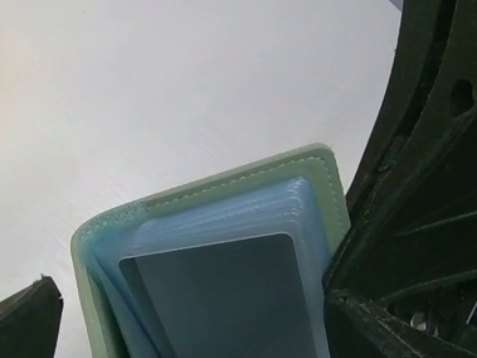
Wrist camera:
Q: Is the dark card near (233, 320) less than 4 cm from the gripper's fingertips? Return a boolean.
A: True
Q: Along the gripper's forward direction, how far do the fingertips have left to the pale blue pocket near (302, 214)? (in centimetres) Tell me briefly.
A: 1.4 cm along the approach axis.
Q: gripper axis vs the pale blue pocket near (302, 214): inside 2 cm? Return a boolean.
A: False
